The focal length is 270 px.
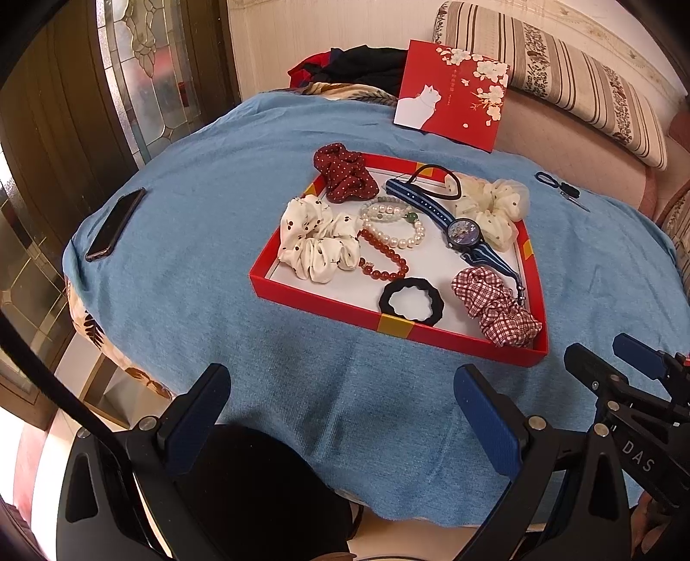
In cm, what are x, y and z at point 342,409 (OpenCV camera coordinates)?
(0.0, 8.5, 17.4)

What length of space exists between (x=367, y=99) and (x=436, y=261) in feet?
1.922

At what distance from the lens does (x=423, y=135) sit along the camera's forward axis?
48.4 cm

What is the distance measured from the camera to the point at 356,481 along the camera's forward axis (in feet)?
0.498

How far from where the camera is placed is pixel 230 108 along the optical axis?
0.919 metres

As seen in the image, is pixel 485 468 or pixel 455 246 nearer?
pixel 485 468

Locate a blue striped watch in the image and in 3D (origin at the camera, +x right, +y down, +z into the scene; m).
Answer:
[464,229], at (0.129, -0.064, 0.256)

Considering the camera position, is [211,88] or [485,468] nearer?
[485,468]

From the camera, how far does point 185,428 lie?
0.214 ft

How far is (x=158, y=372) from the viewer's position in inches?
7.95

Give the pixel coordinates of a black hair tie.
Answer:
(412, 299)

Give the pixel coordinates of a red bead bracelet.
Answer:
(384, 259)

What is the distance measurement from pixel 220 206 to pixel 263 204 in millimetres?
61

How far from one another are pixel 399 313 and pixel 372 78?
0.732 meters

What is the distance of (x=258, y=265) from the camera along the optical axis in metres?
0.230

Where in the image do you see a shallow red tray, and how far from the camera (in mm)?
(328, 304), 209 mm

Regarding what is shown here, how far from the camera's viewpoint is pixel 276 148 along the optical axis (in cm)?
41.8

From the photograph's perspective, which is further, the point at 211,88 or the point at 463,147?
the point at 211,88

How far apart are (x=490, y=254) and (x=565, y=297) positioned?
0.117 meters

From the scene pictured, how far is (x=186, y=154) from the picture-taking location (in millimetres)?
439

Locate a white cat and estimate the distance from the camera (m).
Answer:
[421,109], 0.476 m

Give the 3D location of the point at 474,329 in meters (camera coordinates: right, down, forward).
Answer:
(0.113, 0.035, 0.207)

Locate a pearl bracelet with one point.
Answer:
[395, 229]
